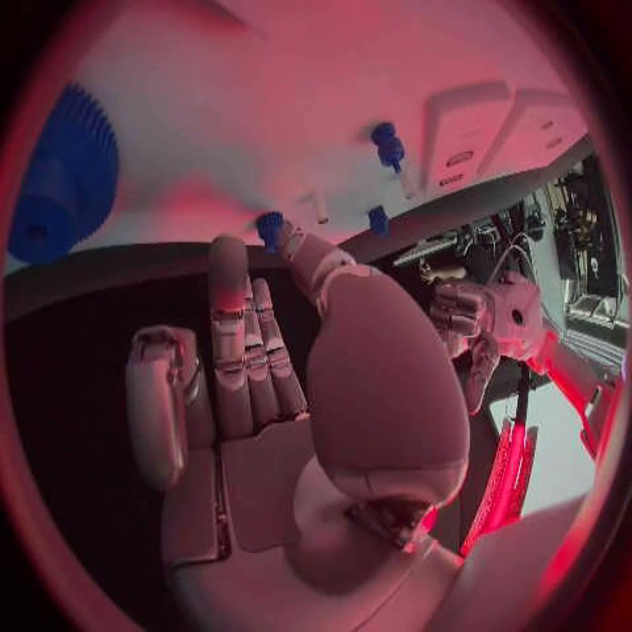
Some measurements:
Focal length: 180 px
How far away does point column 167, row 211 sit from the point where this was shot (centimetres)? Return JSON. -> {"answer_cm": 7.1}
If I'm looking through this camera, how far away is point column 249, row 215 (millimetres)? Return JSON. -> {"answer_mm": 114}
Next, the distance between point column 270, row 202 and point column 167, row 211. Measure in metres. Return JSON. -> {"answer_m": 0.065}
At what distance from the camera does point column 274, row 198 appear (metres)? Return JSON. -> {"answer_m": 0.107}
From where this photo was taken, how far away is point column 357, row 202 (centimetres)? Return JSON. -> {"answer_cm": 15.0}
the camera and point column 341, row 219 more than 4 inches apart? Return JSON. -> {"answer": true}
